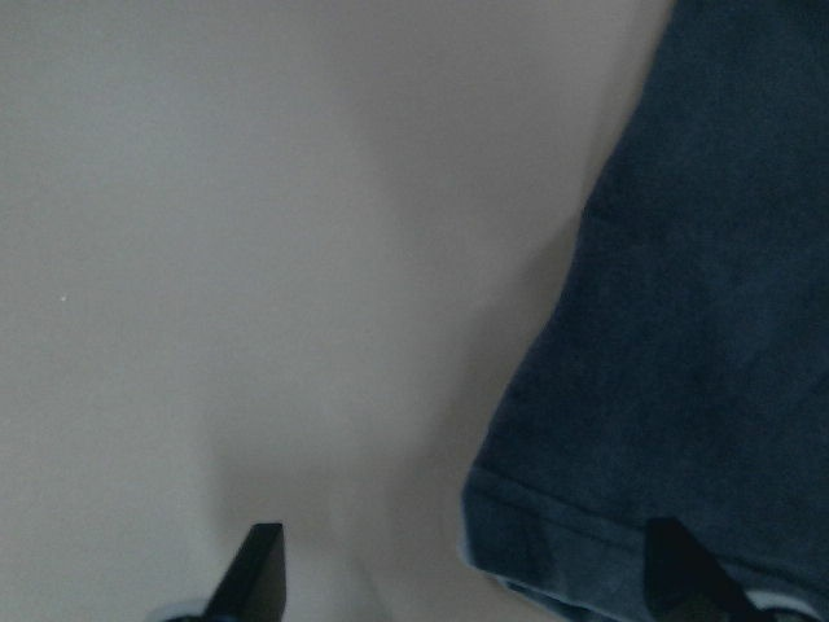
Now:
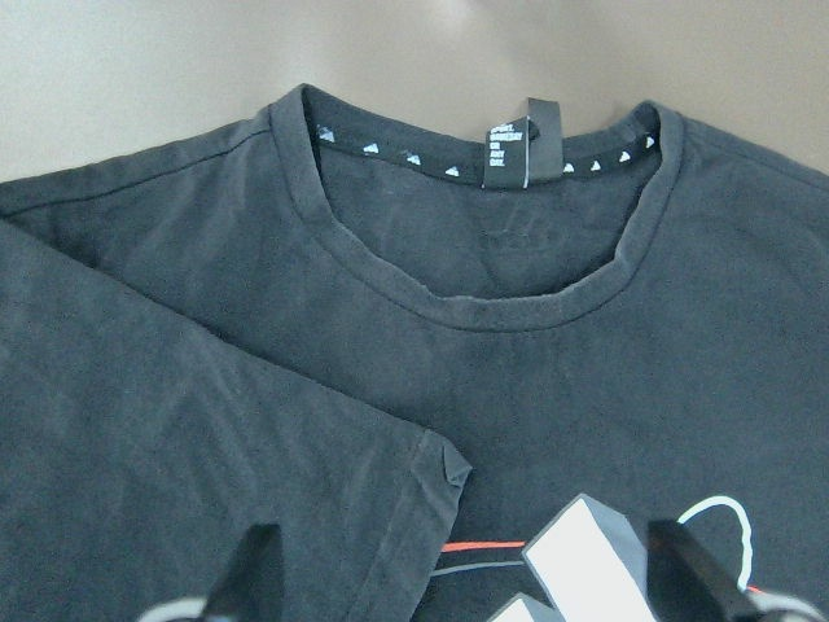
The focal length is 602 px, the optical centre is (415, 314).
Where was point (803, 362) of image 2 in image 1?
out of view
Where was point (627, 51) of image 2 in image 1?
out of view
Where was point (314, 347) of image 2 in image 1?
out of view
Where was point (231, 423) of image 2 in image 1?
out of view
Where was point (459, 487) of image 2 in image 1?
out of view
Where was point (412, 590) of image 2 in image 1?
out of view
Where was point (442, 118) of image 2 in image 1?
out of view
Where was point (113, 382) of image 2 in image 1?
out of view
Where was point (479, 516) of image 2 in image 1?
out of view
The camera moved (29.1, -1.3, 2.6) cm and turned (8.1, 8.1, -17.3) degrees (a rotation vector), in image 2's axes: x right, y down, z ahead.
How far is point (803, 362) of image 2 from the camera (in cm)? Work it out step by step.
Same point in image 1: out of view, so can't triangulate
Depth by eye ≈ 29.9 cm
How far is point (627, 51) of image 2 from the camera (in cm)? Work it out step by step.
Same point in image 1: out of view, so can't triangulate
Depth by eye ≈ 33.5 cm
